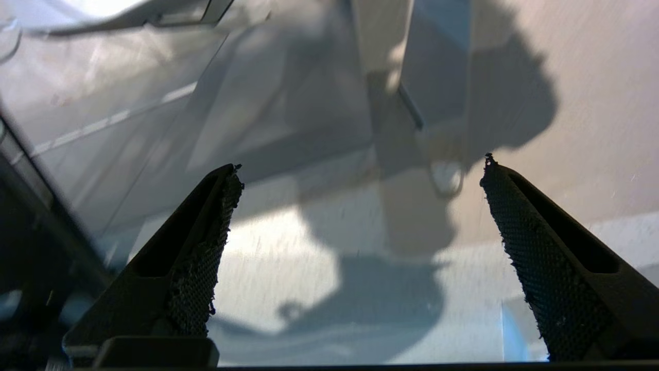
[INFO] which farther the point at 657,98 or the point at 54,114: point at 54,114
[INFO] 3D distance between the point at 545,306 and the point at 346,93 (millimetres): 300
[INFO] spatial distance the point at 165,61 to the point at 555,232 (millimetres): 957
